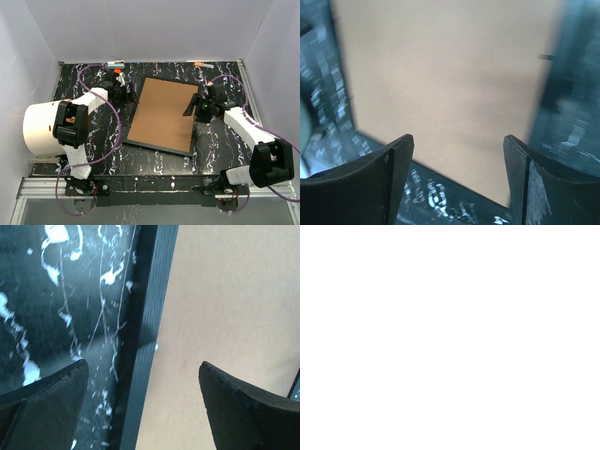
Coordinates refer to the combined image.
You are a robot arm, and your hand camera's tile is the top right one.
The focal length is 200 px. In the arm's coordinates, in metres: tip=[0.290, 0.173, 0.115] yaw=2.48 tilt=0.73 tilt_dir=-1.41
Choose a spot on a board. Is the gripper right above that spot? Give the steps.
Board: at (442, 70)
Going straight down, the gripper lands at: (504, 104)
Error right in the picture ≈ -0.078 m
Error up in the picture ≈ 0.030 m
Picture right, in the arm's axes = (cos(yaw), sin(yaw)) = (cos(2.48), sin(2.48)) = (-0.789, 0.614)
Picture up, in the arm's axes = (-sin(yaw), cos(yaw)) = (-0.614, -0.789)
Move = error right * picture right + error up * picture up = -0.078 * (-0.789, 0.614) + 0.030 * (-0.614, -0.789) = (0.043, -0.072) m
New position = tip + move = (0.290, 0.173) + (0.043, -0.072) = (0.333, 0.101) m
Distance to move = sqrt(0.043^2 + (-0.072)^2) = 0.084 m
Lined up (within 0.02 m)? 0.084 >= 0.02, so no
